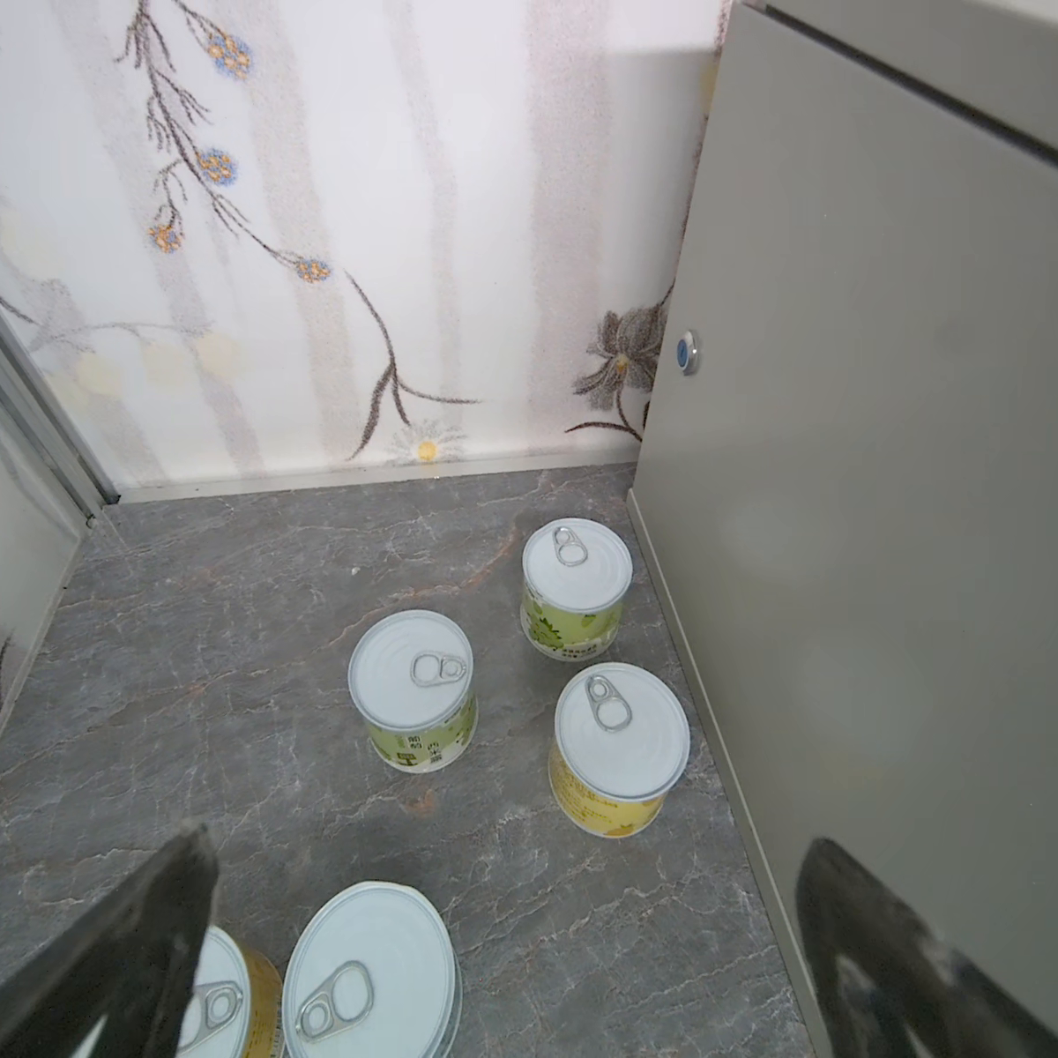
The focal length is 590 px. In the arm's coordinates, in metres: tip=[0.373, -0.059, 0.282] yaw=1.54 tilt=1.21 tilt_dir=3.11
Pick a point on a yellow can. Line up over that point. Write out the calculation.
Yellow can: at (625, 736)
Where the gripper would land: (493, 1030)
Gap right in the picture ≈ 0.073 m
Gap up in the picture ≈ 0.115 m
Picture right, in the arm's axes = (cos(yaw), sin(yaw)) = (cos(1.54), sin(1.54)) = (0.031, 1.000)
Picture up, in the arm's axes = (-sin(yaw), cos(yaw)) = (-1.000, 0.031)
Move = gap right × picture right + gap up × picture up = 0.073 × (0.031, 1.000) + 0.115 × (-1.000, 0.031) = (-0.113, 0.077) m
New position = tip + move = (0.373, -0.059) + (-0.113, 0.077) = (0.260, 0.018) m
Distance to move = √((-0.113)² + 0.077²) = 0.137 m
Lined up already (within 0.02 m)? 0.137 ≥ 0.02, so no
